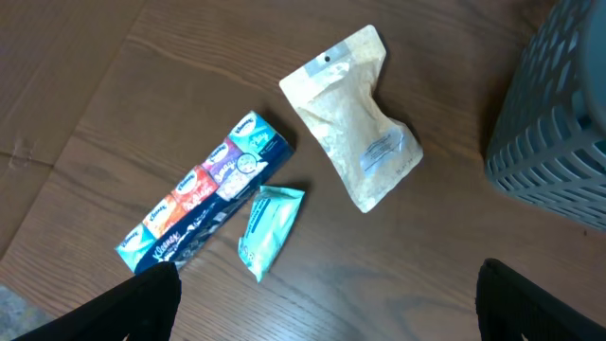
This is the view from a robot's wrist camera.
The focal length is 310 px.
Ignoring left-right and up-down, how far ahead of the fingers along the approach axis is the colourful tissue pack seen at (218, 186)? Answer in centimeters.
=> ~28.2 centimeters.
Can you see if the colourful tissue pack seen at (218, 186) is left of the fingertips? Return a boolean.
=> True
Is the beige pouch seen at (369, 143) left or right of the gripper, and by how much? Answer in centimeters.
=> 8.3 centimeters right.
Where does the teal packet seen at (276, 203) sit, left or right, with respect to the gripper?
=> Left.
How far away along the pointing direction is the beige pouch from the gripper fingertips? Answer in centimeters.
=> ~30.3 centimeters.
